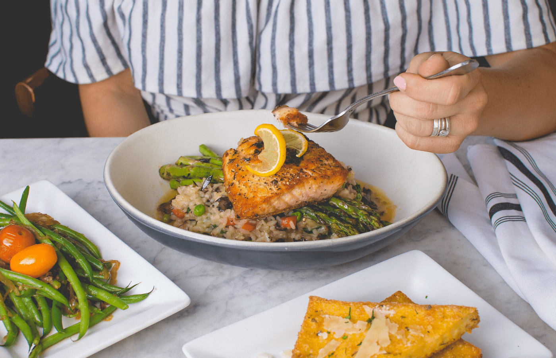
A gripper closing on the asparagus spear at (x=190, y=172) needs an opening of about 10 mm.
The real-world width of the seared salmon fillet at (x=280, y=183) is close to 58 mm.
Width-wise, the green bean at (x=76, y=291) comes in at 7 mm.
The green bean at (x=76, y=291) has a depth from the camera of 343 mm.
